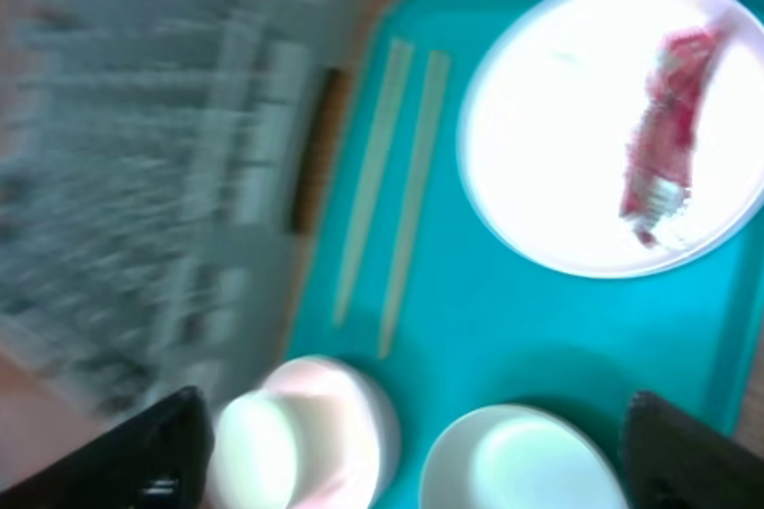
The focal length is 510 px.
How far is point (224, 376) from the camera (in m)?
0.394
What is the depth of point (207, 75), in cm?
51.9
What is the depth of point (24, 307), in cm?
59.4
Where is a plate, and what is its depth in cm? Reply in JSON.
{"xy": [554, 104], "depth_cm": 34.9}
